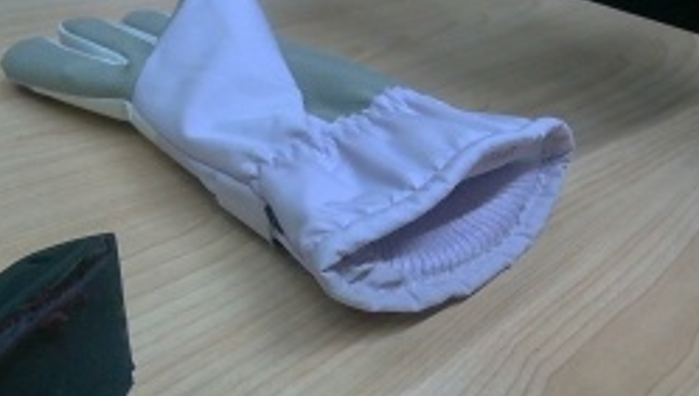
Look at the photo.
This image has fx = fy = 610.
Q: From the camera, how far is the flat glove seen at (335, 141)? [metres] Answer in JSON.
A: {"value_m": 0.197}
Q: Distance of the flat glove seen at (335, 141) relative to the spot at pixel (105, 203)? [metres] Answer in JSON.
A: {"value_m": 0.089}
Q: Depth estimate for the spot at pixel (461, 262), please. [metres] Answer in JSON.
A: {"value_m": 0.188}
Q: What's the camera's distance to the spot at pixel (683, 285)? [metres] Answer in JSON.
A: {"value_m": 0.201}
